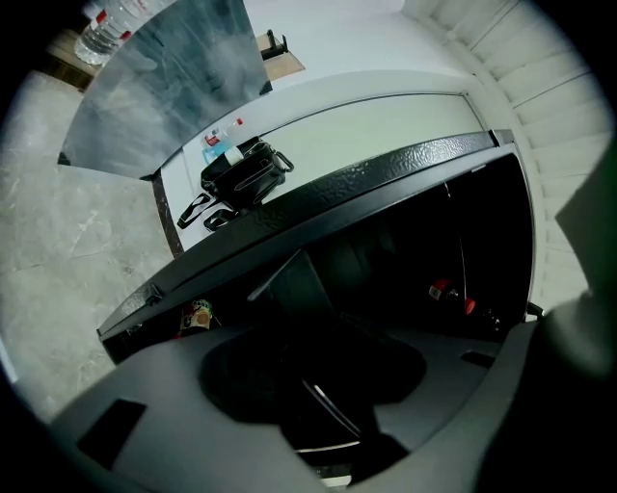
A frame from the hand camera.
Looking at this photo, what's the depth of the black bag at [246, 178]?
About 513 millimeters.
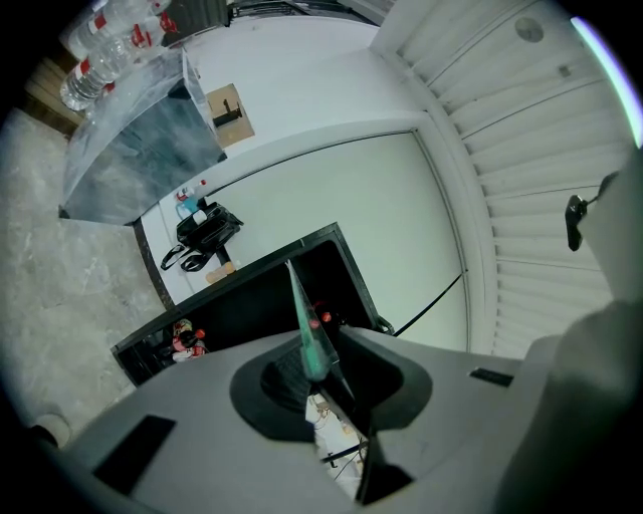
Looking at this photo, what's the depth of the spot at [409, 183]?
About 1239 millimeters.
